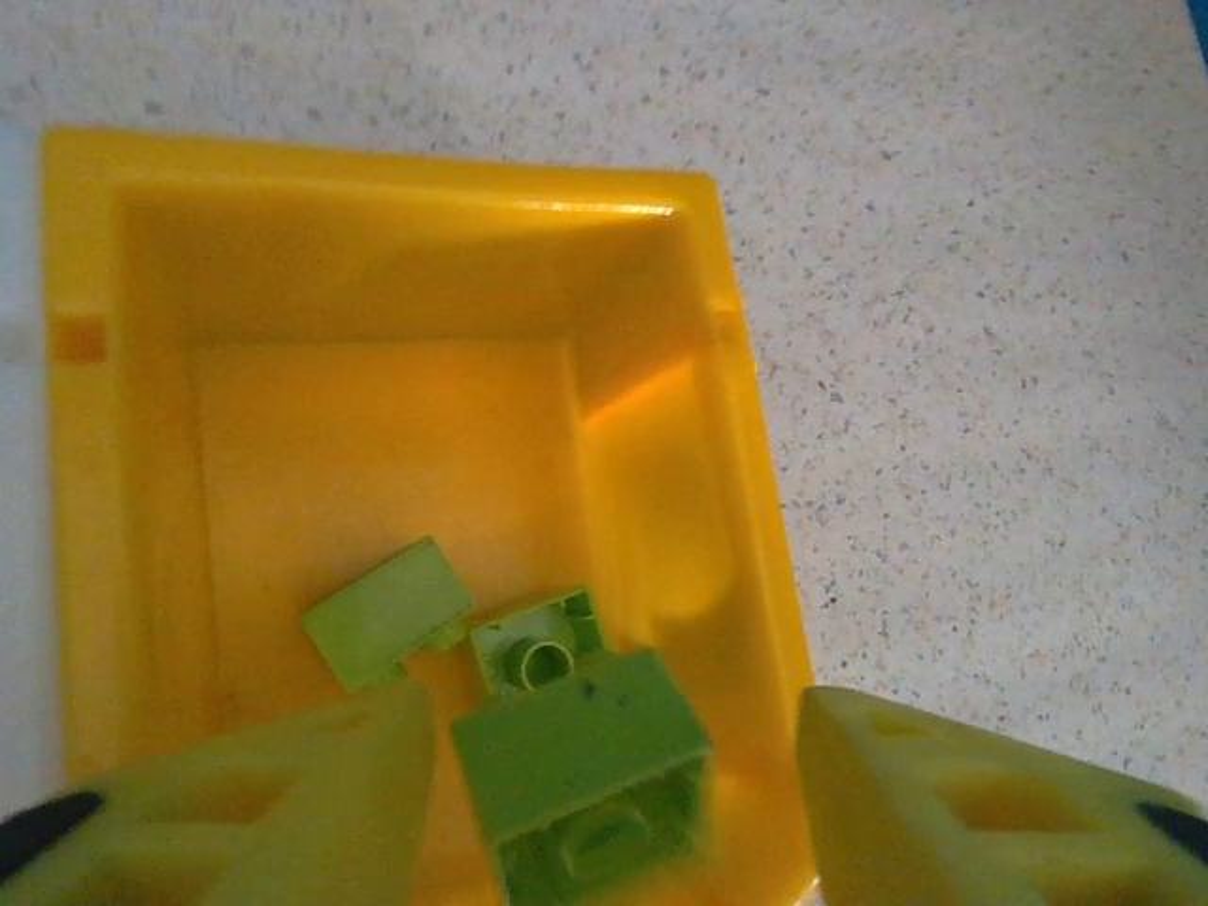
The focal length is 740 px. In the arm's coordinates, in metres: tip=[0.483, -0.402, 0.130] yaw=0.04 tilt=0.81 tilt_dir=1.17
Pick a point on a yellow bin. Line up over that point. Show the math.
Yellow bin: at (746, 474)
Where the gripper would land: (450, 677)
Gap right in the image ≈ 0.042 m
Gap up in the image ≈ 0.041 m
Image right, in the arm's axes = (cos(yaw), sin(yaw)) = (cos(0.04), sin(0.04)) = (0.999, 0.040)
Image up, in the arm's axes = (-sin(yaw), cos(yaw)) = (-0.040, 0.999)
Move = gap right × image right + gap up × image up = 0.042 × (0.999, 0.040) + 0.041 × (-0.040, 0.999) = (0.040, 0.043) m
Goal = tip + move = (0.483, -0.402) + (0.040, 0.043) = (0.523, -0.359) m
Length of the move = √(0.040² + 0.043²) = 0.059 m
Lined up before moving (within 0.02 m)? 0.059 ≥ 0.02, so no
